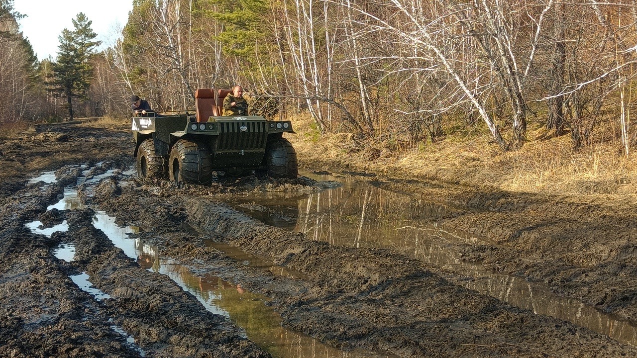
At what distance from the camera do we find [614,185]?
35.0 ft

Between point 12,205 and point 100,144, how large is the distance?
54.1 ft

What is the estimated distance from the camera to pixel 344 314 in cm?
530

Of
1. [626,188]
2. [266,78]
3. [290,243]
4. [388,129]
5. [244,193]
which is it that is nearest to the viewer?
[290,243]

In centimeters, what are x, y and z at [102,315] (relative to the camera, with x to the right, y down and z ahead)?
(-183, 116, 534)

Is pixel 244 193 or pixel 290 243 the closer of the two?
pixel 290 243

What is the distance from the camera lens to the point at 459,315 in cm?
512

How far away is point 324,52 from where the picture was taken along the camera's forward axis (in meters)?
23.7

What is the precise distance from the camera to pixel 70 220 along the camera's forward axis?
970 cm

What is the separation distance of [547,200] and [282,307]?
20.2ft

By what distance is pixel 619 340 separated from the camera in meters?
4.82

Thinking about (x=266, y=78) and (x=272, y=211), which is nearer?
(x=272, y=211)

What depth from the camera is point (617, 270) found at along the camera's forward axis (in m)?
6.32

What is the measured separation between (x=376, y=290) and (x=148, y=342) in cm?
221

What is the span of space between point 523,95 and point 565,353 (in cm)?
1095

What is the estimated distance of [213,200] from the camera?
11.4 meters

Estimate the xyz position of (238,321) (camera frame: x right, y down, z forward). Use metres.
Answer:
(-0.68, 1.20, 5.33)

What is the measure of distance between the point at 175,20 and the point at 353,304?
3346cm

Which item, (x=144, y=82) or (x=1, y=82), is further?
(x=144, y=82)

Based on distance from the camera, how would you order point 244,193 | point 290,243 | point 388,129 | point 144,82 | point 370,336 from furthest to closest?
point 144,82, point 388,129, point 244,193, point 290,243, point 370,336

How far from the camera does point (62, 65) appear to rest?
68062 millimetres

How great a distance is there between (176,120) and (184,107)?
24.2 meters

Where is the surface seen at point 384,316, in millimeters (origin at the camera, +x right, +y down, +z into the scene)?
(544, 1127, 5176)
